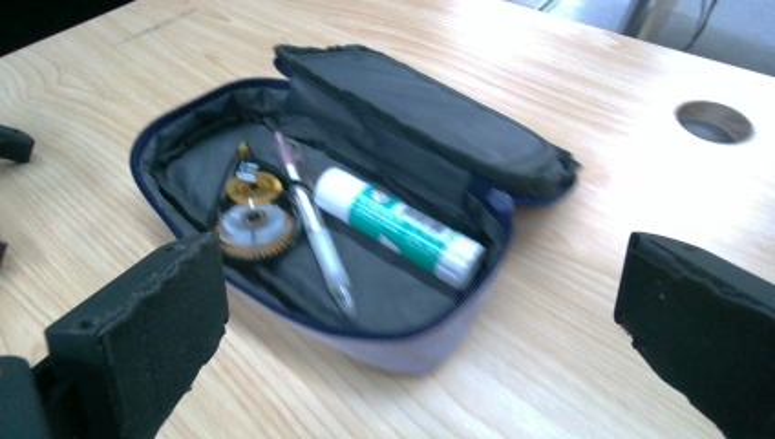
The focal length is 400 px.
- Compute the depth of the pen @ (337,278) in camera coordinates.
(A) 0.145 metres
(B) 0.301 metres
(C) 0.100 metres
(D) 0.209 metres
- (D) 0.209 metres
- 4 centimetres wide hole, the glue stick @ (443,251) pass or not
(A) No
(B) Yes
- (B) Yes
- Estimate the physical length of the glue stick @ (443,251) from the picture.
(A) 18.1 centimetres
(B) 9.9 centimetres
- (B) 9.9 centimetres
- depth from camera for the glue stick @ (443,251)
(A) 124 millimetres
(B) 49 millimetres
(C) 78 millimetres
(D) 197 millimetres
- (D) 197 millimetres
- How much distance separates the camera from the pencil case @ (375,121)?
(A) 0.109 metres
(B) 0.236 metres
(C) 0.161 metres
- (B) 0.236 metres
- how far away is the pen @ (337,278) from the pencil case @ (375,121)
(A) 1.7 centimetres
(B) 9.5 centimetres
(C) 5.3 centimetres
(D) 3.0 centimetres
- (B) 9.5 centimetres
